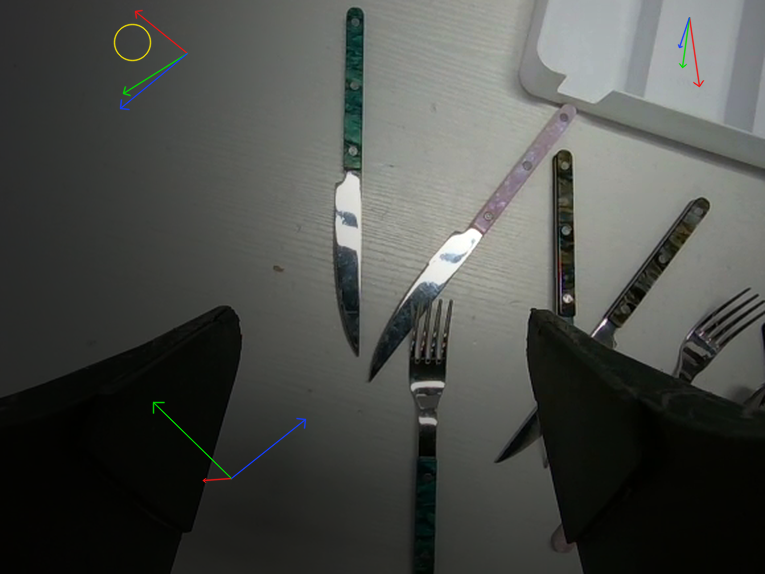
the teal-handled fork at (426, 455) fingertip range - 20.3 centimetres
